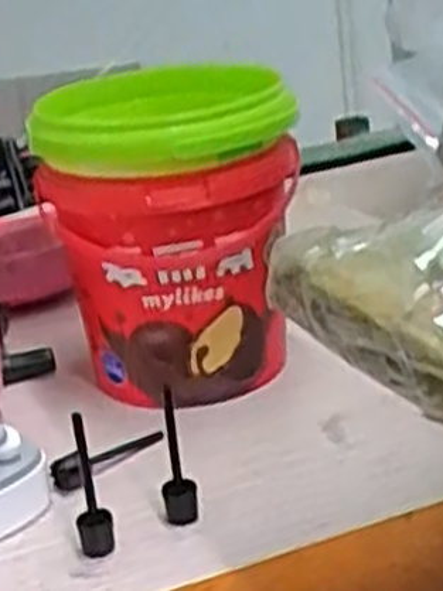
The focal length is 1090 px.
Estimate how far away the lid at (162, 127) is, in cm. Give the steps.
Edge pixels: (27, 136), (298, 105)
Physical size ≈ 13.8 cm
Size in the image = √((298 - 27)² + (136 - 105)²) = 273 px
Depth = focal length · physical size / size in the image = 1090 · 13.8 / 273 = 55.1 cm
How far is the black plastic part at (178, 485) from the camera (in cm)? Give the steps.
Edge pixels: (167, 386), (177, 526)
Physical size ≈ 6.0 cm
Size in the image = √((177 - 167)² + (526 - 386)²) = 140 px
Depth = focal length · physical size / size in the image = 1090 · 6.0 / 140 = 46.7 cm
